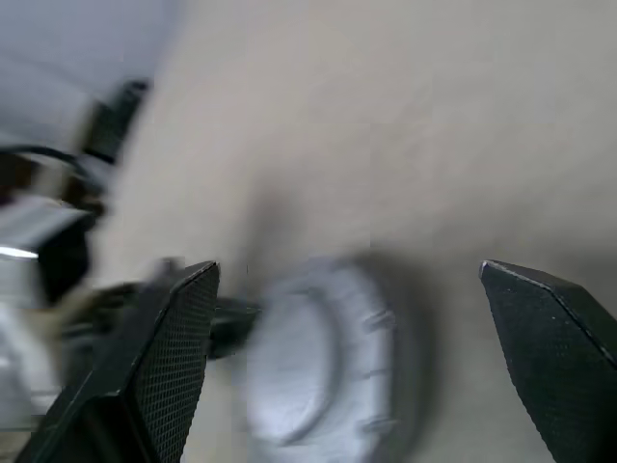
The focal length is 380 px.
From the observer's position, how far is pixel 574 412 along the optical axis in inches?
2.57

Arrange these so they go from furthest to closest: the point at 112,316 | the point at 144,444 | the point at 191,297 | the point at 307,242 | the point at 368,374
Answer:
1. the point at 307,242
2. the point at 112,316
3. the point at 368,374
4. the point at 191,297
5. the point at 144,444

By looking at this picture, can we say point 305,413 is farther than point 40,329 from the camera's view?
No

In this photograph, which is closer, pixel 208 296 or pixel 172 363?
pixel 172 363

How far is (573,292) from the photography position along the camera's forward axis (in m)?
0.072

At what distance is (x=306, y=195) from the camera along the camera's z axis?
0.771 ft

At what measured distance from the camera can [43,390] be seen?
0.193 m

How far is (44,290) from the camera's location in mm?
168

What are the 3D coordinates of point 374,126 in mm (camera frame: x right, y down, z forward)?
(39, -58, 210)

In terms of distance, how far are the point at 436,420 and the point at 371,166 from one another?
12.3 cm

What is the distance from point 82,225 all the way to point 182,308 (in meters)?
0.133

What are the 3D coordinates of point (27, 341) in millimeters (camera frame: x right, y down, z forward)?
(-136, 55, 183)

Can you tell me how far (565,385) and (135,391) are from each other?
0.073m

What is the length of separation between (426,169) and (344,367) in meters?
0.096

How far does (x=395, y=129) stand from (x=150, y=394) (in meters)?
0.173

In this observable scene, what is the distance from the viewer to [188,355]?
77 mm

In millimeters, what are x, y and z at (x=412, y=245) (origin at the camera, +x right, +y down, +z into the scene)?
(46, 6, 163)

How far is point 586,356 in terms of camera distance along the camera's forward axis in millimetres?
63

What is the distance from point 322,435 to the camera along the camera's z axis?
0.131m

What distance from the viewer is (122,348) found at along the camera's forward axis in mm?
61

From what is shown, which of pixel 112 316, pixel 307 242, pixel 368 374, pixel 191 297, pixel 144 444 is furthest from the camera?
pixel 307 242

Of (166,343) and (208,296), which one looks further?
(208,296)
